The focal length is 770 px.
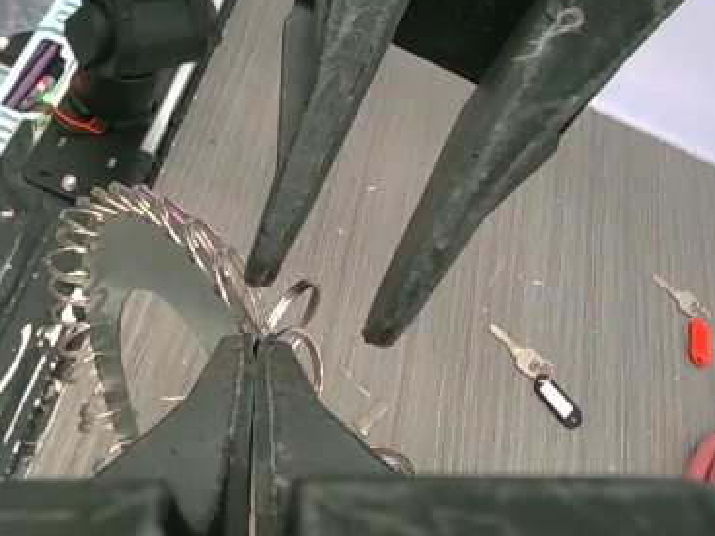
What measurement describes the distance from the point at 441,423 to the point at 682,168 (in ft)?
1.45

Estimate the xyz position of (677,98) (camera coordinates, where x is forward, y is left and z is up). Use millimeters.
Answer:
(881, -347, 186)

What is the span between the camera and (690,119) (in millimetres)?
900

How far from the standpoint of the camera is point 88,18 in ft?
1.54

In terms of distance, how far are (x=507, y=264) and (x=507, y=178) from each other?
548 mm

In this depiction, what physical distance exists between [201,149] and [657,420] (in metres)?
0.44

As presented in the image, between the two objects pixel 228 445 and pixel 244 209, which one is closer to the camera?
pixel 228 445

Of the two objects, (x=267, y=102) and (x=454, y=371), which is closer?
(x=454, y=371)

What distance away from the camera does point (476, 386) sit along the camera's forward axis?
0.61m

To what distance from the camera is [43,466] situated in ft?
1.48

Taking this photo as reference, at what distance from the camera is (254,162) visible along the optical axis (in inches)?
24.58

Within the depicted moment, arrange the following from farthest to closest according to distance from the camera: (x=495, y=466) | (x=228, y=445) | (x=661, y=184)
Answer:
(x=661, y=184)
(x=495, y=466)
(x=228, y=445)

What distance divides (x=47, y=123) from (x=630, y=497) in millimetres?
585

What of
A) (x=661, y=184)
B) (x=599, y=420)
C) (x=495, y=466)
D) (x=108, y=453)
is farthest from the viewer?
(x=661, y=184)

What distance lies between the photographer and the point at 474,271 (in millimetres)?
662

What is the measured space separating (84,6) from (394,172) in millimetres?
302

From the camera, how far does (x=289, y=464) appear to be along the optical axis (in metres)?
0.09

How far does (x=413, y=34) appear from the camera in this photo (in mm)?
185

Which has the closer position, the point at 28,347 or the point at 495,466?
the point at 28,347

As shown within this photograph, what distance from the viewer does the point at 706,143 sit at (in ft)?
3.02

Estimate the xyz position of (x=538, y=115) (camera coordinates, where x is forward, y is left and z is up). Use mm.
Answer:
(138, -31, 27)

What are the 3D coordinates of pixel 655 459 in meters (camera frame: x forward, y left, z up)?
(0.646, -0.238, -0.154)

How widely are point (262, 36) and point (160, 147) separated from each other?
16.9 cm
